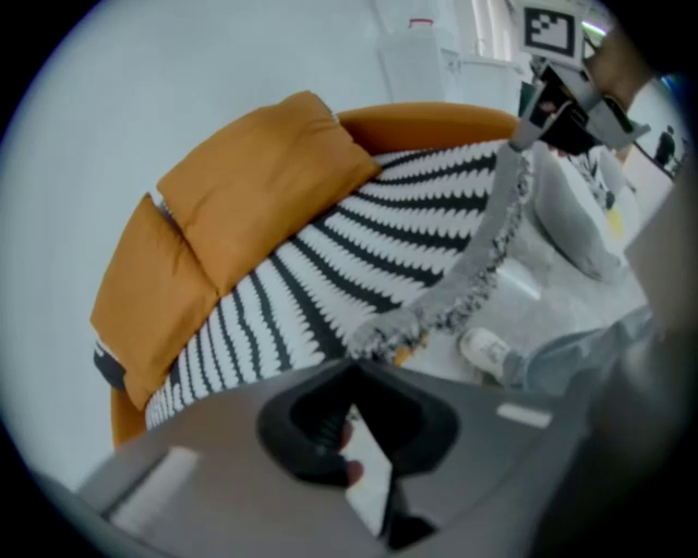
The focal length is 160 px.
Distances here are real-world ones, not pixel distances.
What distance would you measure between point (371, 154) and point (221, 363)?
27.73 inches

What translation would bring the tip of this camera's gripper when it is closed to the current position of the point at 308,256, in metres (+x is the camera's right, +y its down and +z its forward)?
(-0.093, -0.100, 0.212)

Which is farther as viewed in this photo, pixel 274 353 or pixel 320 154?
pixel 320 154

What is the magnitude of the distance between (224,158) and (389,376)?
46.9 cm

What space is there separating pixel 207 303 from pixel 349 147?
520 mm

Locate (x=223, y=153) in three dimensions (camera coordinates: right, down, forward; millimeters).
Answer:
(-281, -280, 254)

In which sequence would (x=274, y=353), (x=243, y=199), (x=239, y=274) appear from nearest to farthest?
(x=274, y=353), (x=243, y=199), (x=239, y=274)

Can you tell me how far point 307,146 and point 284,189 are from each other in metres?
0.117

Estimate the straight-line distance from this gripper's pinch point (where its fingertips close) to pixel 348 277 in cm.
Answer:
16.8

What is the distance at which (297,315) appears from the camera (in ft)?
0.851

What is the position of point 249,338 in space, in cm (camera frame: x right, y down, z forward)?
(-19.0, 11.0, 27.1)

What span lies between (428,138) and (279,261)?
1.501 feet

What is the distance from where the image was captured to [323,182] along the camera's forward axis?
1.077ft

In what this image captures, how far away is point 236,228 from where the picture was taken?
297mm

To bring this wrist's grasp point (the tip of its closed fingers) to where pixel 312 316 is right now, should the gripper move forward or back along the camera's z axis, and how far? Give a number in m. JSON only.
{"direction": "forward", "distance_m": 0.139}

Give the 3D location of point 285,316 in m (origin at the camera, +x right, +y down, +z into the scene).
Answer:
(-0.111, 0.062, 0.266)

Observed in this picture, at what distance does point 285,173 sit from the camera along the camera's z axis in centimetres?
29.7

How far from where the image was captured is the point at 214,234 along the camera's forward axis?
29.0cm

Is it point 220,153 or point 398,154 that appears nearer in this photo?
point 220,153

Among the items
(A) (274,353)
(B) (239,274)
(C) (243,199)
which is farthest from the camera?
(B) (239,274)

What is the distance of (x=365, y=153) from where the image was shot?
1.200 ft

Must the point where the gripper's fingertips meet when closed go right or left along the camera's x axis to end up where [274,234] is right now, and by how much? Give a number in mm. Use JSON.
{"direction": "left", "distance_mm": 175}

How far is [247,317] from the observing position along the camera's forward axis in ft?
0.967

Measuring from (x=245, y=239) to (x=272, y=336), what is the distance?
21.0 centimetres

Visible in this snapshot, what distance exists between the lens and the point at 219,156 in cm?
25.4

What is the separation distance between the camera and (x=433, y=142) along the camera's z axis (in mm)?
303

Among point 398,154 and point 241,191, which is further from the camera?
point 398,154
